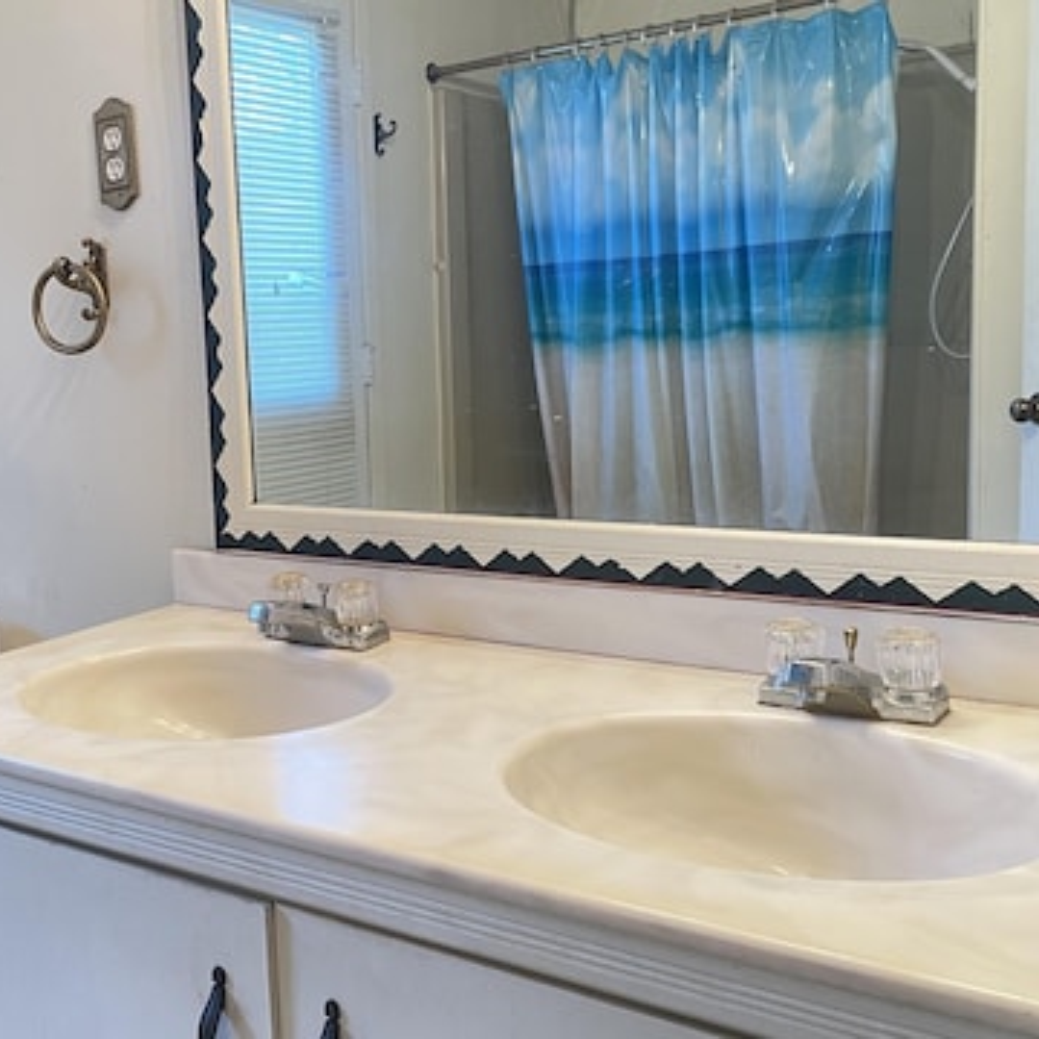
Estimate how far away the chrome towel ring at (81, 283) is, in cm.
170.2
